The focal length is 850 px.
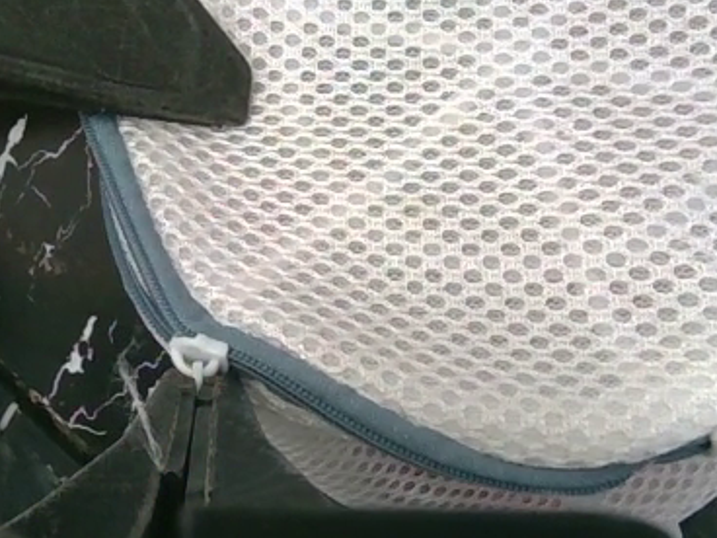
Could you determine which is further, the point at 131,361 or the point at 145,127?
the point at 131,361

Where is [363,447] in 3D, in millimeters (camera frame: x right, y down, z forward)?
(0, 32, 151)

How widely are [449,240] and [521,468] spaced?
4.0 cm

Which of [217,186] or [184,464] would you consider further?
[217,186]

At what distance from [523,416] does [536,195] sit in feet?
0.124

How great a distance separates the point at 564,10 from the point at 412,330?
0.212ft

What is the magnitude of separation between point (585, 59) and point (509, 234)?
0.118 feet

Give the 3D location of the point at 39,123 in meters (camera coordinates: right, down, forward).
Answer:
(-0.149, -0.068, 0.379)

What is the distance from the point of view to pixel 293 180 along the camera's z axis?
158 millimetres

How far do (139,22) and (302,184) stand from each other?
0.044 meters

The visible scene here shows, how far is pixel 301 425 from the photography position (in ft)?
0.492

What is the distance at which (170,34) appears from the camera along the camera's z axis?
0.521ft

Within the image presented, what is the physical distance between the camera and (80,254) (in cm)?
35.6

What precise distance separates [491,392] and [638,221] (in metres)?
0.038

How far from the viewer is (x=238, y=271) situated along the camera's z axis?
0.149 m

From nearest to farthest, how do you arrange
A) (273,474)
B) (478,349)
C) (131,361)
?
(273,474) < (478,349) < (131,361)

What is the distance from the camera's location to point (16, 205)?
0.375 m

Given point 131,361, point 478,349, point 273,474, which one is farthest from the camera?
point 131,361

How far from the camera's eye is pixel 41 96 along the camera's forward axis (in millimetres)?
154

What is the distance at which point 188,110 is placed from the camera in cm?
16.0

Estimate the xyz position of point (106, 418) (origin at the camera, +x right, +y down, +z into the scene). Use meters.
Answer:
(-0.104, 0.061, 0.335)

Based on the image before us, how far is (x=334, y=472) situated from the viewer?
0.510ft
